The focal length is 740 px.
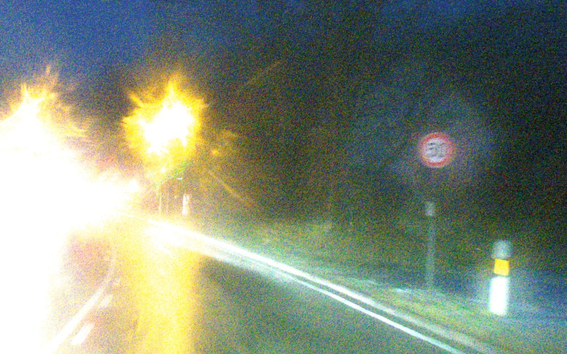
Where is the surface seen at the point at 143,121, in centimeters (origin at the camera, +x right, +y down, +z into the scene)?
(-1339, -507, 7019)

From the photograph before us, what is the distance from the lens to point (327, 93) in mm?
27478

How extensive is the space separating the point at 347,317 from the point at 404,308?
97 cm

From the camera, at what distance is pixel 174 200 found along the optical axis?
6284 centimetres

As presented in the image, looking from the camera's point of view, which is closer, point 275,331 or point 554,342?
point 554,342

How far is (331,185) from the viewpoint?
25.6 m

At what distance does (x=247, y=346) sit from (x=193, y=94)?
1766 centimetres

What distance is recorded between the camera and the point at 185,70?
78.3 feet

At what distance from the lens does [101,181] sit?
228ft

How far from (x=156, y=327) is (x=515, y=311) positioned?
14.9 ft

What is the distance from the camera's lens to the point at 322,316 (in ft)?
33.9

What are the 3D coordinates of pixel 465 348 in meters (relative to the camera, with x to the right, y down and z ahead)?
(1.99, 1.79, 8.15)

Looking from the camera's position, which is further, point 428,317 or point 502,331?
point 428,317

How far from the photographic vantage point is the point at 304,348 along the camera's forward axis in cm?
806

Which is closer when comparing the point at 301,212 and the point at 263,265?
the point at 263,265

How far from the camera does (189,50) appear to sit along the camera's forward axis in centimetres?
2391

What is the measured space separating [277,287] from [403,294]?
3.01 m

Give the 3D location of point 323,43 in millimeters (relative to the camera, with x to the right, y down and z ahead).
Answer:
(1146, -3687, 21608)

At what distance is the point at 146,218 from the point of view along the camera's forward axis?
231 ft

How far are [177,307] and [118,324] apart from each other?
1.93m

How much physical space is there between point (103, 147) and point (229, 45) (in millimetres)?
49009

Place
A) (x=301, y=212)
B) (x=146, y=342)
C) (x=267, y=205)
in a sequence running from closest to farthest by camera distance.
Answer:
(x=146, y=342), (x=267, y=205), (x=301, y=212)

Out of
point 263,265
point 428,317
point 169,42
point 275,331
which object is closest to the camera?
point 275,331
